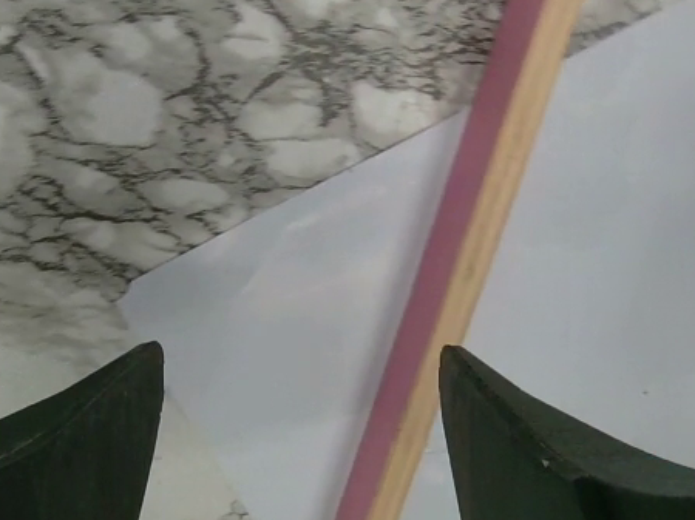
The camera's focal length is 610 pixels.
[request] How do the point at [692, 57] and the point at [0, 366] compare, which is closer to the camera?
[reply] point at [0, 366]
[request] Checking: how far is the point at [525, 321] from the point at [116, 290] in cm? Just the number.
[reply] 17.0
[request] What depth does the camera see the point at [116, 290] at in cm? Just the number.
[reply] 18.5
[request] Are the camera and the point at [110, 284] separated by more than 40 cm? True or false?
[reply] False
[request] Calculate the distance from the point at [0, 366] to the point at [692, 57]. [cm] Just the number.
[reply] 28.6
